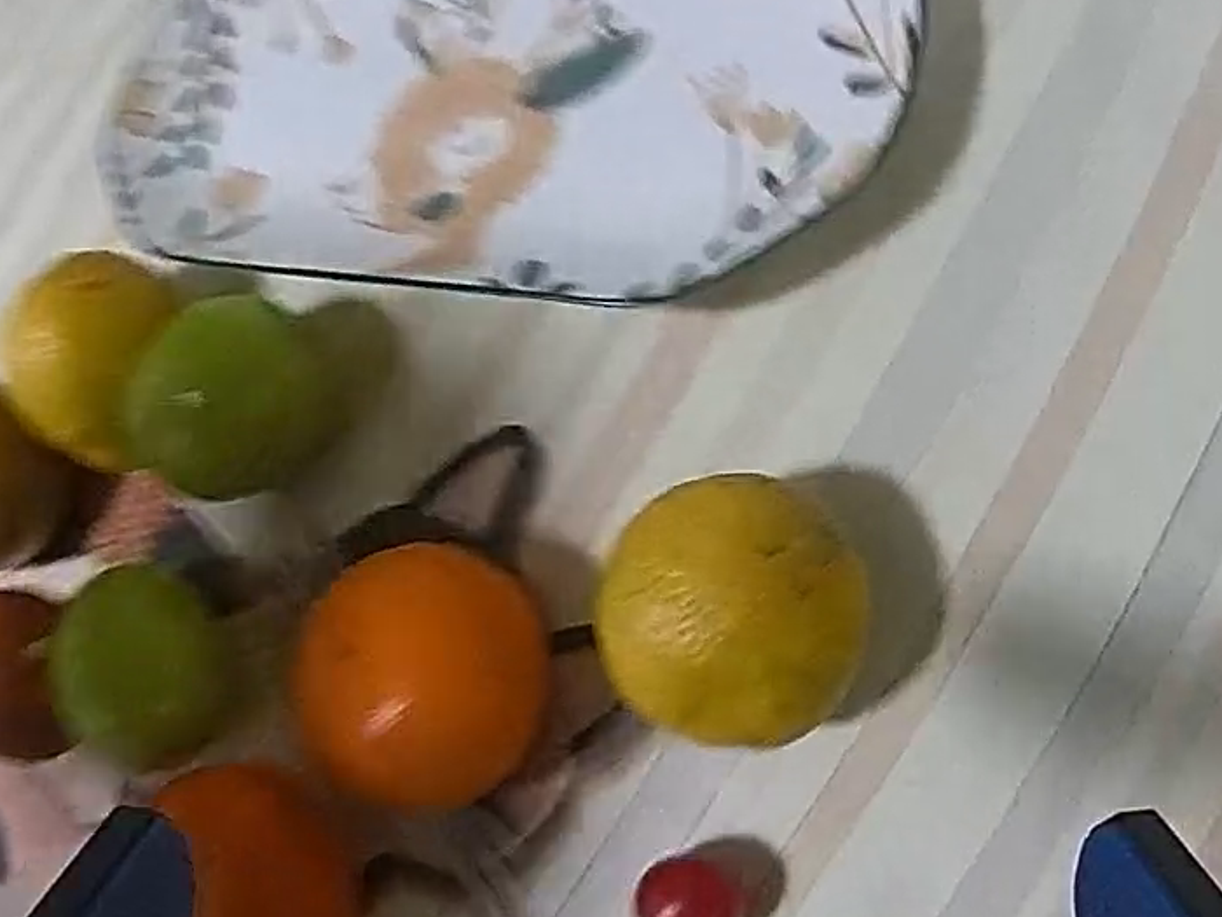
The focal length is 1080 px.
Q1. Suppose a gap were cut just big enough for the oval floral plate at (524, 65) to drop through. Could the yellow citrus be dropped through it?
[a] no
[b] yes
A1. b

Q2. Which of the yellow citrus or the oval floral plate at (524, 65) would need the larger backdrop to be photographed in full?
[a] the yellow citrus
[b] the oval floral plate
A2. b

